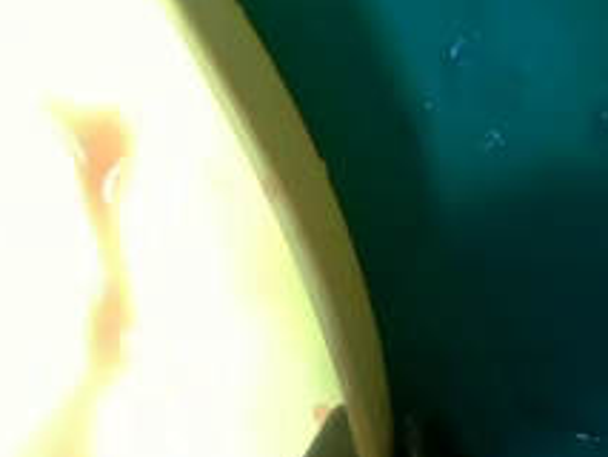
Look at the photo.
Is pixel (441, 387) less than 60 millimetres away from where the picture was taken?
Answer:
no
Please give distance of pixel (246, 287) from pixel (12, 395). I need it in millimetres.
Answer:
41 millimetres
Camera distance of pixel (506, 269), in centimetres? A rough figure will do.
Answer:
9 centimetres
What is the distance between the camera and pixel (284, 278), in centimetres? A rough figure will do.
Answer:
10 centimetres
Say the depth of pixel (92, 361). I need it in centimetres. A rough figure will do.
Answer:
11 centimetres
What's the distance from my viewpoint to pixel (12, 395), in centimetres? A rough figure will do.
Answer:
12 centimetres
